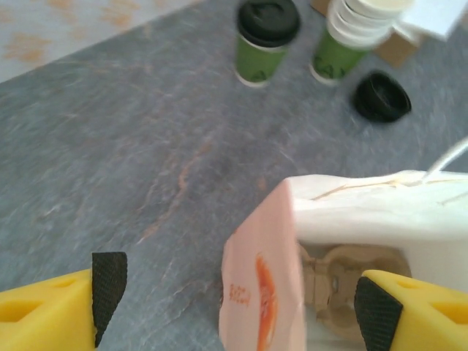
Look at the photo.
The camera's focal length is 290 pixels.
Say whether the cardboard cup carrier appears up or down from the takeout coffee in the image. down
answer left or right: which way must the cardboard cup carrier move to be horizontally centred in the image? left
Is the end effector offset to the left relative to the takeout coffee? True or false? true
